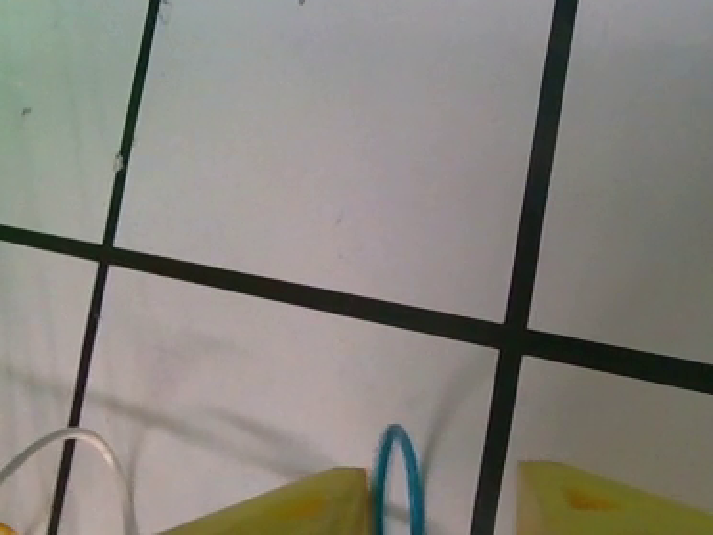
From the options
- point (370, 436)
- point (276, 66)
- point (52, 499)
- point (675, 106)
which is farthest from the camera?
point (52, 499)

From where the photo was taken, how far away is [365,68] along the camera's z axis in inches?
5.42

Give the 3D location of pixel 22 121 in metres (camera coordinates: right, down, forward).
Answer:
(-0.085, -0.037, 0.199)

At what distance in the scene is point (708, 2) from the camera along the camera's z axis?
0.10m

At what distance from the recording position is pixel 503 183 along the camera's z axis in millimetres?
120

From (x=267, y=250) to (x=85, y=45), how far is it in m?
0.08

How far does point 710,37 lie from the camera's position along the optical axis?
10.3 centimetres

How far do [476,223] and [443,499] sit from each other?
44 millimetres

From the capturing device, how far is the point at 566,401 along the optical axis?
0.364 ft

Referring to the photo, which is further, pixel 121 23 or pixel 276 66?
pixel 121 23

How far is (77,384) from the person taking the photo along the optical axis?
175 millimetres

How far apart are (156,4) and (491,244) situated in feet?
0.34

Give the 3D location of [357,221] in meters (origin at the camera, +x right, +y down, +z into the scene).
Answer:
(0.000, -0.008, 0.136)

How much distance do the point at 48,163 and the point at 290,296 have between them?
8.4 centimetres

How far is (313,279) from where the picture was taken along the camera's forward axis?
0.460 feet

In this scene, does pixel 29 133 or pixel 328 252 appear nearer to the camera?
pixel 328 252

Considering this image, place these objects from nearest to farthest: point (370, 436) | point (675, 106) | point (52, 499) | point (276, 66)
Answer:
point (675, 106) < point (370, 436) < point (276, 66) < point (52, 499)

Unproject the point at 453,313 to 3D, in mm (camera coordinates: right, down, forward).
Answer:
(16, 7, 123)

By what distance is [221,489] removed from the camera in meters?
0.15

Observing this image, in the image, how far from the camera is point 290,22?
0.490ft

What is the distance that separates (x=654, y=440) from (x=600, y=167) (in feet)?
0.13

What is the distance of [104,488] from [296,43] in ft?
0.33

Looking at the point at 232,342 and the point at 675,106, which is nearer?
the point at 675,106
